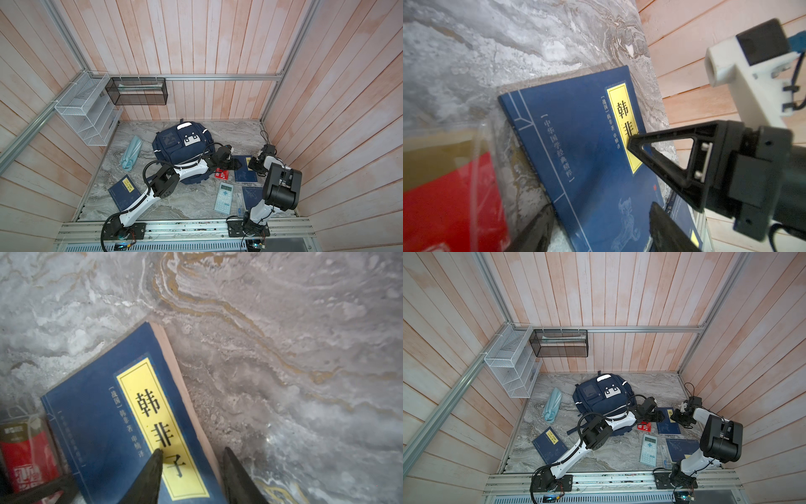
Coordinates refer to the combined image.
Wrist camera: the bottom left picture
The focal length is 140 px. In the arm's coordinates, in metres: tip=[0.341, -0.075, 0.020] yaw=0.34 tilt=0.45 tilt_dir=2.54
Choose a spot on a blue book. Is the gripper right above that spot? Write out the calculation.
Blue book: at (98, 426)
Where the gripper would land: (190, 455)
Offset right in the picture ≈ -0.071 m
Offset up in the picture ≈ 0.012 m
Picture right, in the arm's axes = (cos(yaw), sin(yaw)) = (cos(0.34), sin(0.34)) = (0.943, 0.333)
Picture up, in the arm's axes = (-sin(yaw), cos(yaw)) = (-0.333, 0.943)
Move = offset right × picture right + offset up × picture up = -0.071 × (0.943, 0.333) + 0.012 × (-0.333, 0.943) = (-0.071, -0.012) m
Goal = tip + move = (0.341, -0.075) + (-0.071, -0.012) = (0.270, -0.087) m
Length of the move = √((-0.071)² + (-0.012)²) = 0.072 m
Lined up (within 0.02 m)? 0.072 ≥ 0.02, so no
